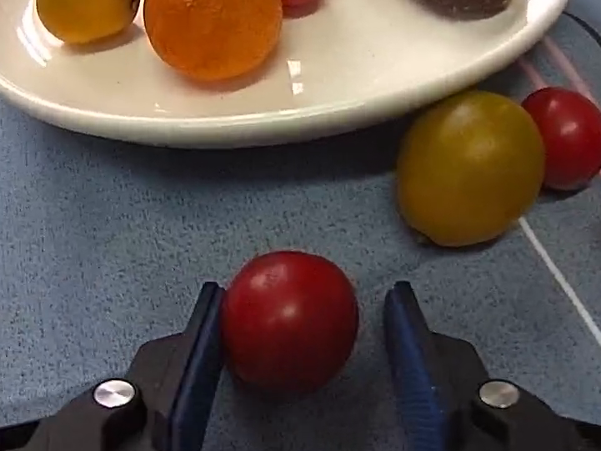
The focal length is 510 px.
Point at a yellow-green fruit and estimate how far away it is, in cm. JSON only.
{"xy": [471, 159], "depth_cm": 11.5}
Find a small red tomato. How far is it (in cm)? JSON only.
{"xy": [291, 306], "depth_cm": 10.1}
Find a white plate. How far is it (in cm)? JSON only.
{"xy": [369, 57], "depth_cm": 16.8}
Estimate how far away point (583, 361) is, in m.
0.112
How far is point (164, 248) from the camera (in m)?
0.136
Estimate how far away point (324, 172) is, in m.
0.148
